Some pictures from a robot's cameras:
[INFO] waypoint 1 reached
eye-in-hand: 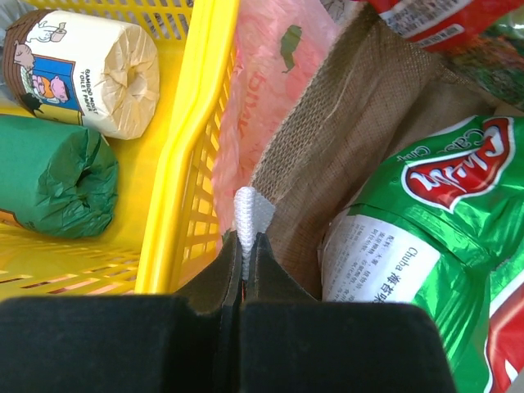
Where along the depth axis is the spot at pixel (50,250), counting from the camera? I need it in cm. About 27.7 centimetres from the camera.
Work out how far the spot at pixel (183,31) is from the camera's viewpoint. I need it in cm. The depth is 37.3 centimetres.
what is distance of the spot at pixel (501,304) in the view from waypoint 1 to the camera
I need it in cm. The camera is 13.8 centimetres from the spot at pixel (501,304) in the view from waypoint 1.
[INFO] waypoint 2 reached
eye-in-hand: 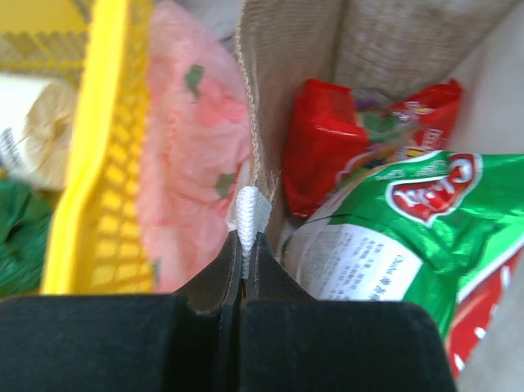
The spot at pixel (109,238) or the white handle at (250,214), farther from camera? Probably the spot at pixel (109,238).
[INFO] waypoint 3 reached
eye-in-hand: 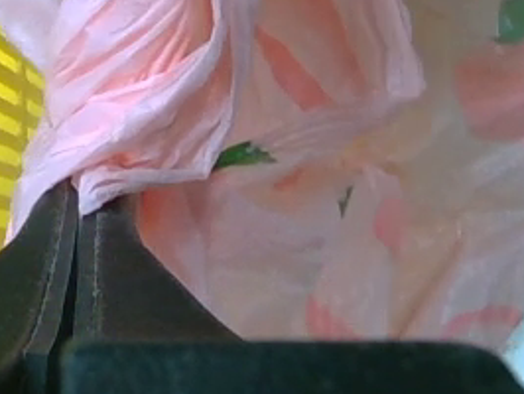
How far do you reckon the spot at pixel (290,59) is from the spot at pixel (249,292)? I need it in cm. Roughly 5.7 centimetres in a straight line.
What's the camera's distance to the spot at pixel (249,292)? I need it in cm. It's about 18.5 centimetres away.
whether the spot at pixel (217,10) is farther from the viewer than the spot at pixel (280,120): no
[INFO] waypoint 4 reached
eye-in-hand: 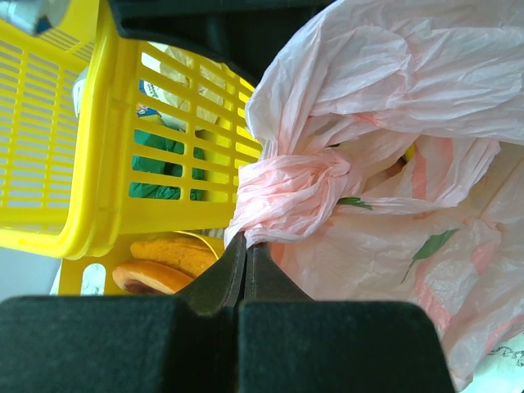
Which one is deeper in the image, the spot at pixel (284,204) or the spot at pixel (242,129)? I'd go with the spot at pixel (242,129).
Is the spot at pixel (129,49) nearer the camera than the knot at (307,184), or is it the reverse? The knot at (307,184) is closest.
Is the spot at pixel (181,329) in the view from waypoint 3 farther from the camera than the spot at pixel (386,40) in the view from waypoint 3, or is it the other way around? The spot at pixel (386,40) in the view from waypoint 3 is farther.
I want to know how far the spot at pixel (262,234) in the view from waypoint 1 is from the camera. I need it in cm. 13.8 centimetres.
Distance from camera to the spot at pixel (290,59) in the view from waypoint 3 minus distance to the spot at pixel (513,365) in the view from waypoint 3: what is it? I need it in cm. That's about -19.4 centimetres.
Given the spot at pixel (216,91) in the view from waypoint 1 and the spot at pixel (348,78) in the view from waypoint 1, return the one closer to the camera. The spot at pixel (216,91) in the view from waypoint 1 is the nearer one.
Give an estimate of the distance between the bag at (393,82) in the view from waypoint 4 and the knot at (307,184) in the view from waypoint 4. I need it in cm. It's about 5.9 centimetres.
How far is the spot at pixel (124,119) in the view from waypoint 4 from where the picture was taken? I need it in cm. It's about 16.9 centimetres away.
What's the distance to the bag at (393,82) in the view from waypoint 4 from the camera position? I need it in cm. Its depth is about 14.1 centimetres.
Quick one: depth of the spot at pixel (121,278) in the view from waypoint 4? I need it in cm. The spot at pixel (121,278) in the view from waypoint 4 sits about 45.5 centimetres away.
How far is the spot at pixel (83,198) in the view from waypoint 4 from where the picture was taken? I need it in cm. About 15.0 centimetres from the camera.
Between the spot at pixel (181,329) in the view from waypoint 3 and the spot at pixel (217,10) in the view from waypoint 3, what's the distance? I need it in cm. I get 6.3 centimetres.
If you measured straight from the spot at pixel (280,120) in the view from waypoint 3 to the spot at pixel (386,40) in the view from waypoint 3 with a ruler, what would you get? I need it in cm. Straight line: 3.0 centimetres.
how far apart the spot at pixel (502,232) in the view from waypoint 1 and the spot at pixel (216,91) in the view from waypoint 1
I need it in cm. approx 13.7 centimetres
